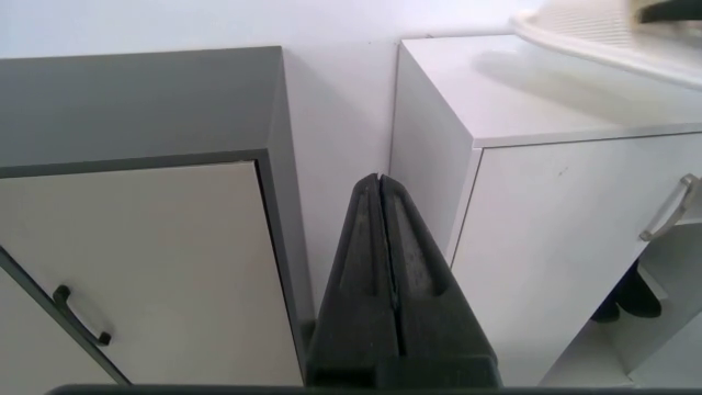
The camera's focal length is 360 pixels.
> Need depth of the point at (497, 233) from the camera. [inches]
About 16.4 inches
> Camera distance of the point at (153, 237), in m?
About 0.397 meters
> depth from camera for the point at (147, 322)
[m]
About 0.484 meters
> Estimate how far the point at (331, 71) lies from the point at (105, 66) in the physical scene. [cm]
About 29.3 centimeters
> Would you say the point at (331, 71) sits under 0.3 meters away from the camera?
No
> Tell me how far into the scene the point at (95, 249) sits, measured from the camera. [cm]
About 39.9 centimeters
